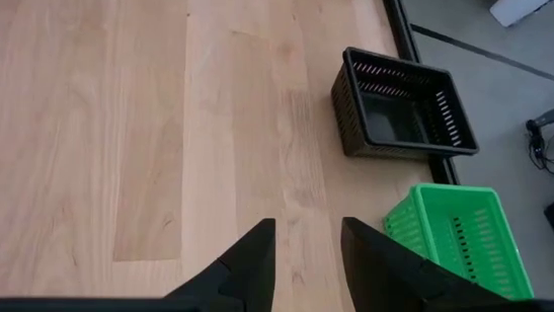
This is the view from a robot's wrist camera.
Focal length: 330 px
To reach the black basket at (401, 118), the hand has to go right.
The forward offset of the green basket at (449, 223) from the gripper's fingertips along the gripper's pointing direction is twenty-two centimetres.
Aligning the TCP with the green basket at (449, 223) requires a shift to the right.
